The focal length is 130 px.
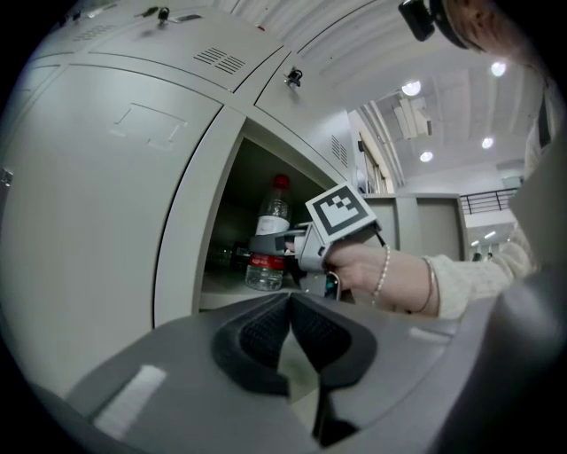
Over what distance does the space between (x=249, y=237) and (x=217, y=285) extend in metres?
0.35

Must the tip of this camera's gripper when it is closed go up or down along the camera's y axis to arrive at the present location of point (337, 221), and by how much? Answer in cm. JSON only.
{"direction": "up", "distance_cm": 6.0}

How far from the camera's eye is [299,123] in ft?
0.62

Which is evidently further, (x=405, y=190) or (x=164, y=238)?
(x=405, y=190)

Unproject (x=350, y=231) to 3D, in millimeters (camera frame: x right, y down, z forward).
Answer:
(70, 5, 136)

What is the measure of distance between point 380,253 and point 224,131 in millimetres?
223

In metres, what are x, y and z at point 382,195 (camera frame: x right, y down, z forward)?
(0.195, -0.065, 0.232)

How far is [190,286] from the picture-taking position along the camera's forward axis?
0.285ft

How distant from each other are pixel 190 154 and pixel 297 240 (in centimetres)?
15.2

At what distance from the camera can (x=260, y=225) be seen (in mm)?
242

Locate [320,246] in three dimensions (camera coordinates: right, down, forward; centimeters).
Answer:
(3.9, 2.2, 14.7)

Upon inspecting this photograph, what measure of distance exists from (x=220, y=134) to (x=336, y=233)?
0.523 feet

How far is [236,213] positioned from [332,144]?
0.40 metres

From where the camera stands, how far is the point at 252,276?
21.5 cm

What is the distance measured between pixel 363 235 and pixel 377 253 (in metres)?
0.03

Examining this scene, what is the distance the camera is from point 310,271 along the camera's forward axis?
0.522 feet

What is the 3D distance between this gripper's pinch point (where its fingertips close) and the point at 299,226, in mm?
85

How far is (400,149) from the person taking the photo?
11.714 ft

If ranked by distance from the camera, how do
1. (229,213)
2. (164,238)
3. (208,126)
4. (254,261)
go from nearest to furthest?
(164,238) → (208,126) → (254,261) → (229,213)

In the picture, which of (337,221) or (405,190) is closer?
(337,221)

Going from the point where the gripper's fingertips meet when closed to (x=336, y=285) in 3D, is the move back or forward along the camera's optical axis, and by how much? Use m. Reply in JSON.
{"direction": "forward", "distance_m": 0.045}

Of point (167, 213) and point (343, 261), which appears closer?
point (167, 213)

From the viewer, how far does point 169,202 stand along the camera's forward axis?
0.08m

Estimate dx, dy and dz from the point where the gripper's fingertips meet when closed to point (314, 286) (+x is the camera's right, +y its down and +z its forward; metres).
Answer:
(0.028, 0.022, 0.048)

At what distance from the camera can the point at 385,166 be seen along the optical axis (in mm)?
4176

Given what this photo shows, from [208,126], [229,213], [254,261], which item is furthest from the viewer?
[229,213]

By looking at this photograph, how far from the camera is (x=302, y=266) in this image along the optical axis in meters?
0.15
